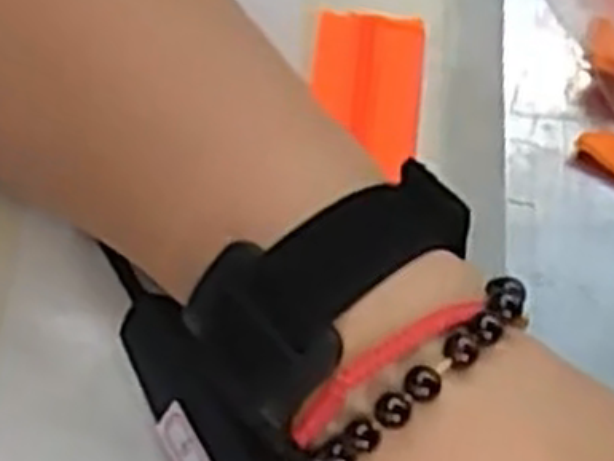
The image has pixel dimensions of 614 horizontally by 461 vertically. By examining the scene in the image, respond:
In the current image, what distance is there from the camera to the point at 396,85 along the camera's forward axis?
0.39 meters

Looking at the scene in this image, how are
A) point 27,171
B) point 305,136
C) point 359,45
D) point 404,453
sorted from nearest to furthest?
point 404,453 < point 305,136 < point 27,171 < point 359,45

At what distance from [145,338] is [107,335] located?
40 millimetres

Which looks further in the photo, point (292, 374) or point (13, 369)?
point (13, 369)

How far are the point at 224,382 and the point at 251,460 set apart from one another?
2.1 cm

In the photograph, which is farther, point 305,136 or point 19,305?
point 19,305

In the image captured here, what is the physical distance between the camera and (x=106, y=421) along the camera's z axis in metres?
0.34

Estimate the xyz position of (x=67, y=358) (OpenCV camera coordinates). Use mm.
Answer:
(-71, 38, 355)

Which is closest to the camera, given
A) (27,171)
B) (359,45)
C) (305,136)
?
(305,136)

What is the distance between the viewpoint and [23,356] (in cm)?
35.5

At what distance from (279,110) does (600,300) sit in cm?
11.9

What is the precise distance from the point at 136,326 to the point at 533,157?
0.450 feet

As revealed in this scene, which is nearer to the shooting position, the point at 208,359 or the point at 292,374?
the point at 292,374

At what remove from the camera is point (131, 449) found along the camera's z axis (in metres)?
0.34

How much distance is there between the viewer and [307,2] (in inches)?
16.12

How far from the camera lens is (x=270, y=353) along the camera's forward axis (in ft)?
0.87

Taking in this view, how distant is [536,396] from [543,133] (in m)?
0.14

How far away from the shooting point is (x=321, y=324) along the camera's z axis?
10.19 inches

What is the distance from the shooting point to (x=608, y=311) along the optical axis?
359 mm

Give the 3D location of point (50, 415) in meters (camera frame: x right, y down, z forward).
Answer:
(-0.074, 0.054, 0.346)

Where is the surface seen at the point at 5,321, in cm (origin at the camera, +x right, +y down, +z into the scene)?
(-9.1, 2.8, 35.9)

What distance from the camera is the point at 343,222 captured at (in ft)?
0.89

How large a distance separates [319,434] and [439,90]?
162 millimetres
